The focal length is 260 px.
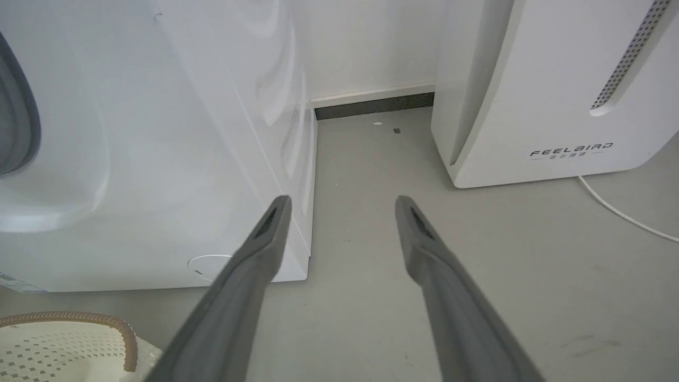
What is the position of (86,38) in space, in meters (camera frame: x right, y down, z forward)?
(-0.155, -0.092, 0.153)

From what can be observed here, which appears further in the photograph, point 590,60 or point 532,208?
point 532,208

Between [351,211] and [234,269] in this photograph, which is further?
[351,211]

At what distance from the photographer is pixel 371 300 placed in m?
0.438

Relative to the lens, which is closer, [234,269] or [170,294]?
[234,269]

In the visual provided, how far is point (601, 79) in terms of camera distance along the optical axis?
34.0 centimetres

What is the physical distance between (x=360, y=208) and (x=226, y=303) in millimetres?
509

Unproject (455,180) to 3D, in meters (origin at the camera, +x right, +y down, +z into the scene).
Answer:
(0.236, -0.017, 0.527)

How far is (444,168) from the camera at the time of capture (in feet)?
1.990

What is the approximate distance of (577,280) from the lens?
407 millimetres

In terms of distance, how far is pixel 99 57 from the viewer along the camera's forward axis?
162 millimetres

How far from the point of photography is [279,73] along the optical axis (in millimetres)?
410

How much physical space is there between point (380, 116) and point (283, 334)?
62.1cm

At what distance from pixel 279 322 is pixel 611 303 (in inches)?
20.53

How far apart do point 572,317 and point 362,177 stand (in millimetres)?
446

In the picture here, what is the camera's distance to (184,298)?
1.550 ft

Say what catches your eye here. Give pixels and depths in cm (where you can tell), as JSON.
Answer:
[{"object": "dark skirting strip", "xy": [372, 105], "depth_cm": 78.7}, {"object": "thin white cable", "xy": [620, 214]}]

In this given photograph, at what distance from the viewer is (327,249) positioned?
512 mm
